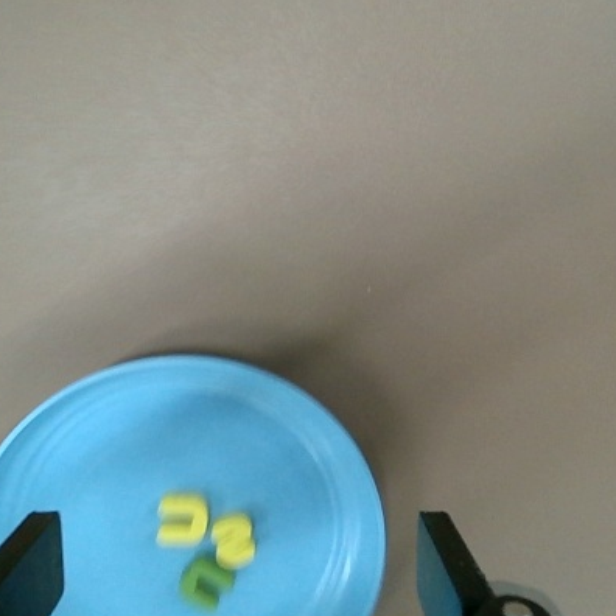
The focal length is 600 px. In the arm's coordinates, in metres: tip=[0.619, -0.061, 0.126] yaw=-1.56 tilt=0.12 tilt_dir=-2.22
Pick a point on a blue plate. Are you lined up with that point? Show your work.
Blue plate: pixel (142, 430)
Spot straight below the gripper: (233, 387)
Error right in the image ~ -0.045 m
Error up in the image ~ -0.021 m
Image right, in the arm's axes = (cos(yaw), sin(yaw)) = (cos(-1.56), sin(-1.56)) = (0.011, -1.000)
Image up, in the arm's axes = (-sin(yaw), cos(yaw)) = (1.000, 0.011)
Move = error right * image right + error up * image up = -0.045 * (0.011, -1.000) + (-0.021) * (1.000, 0.011) = (-0.021, 0.045) m
Target = tip + move = (0.619, -0.061) + (-0.021, 0.045) = (0.598, -0.016) m
Length of the move = sqrt((-0.021)**2 + 0.045**2) = 0.050 m
Lined up (within 0.02 m)? 0.050 >= 0.02, so no
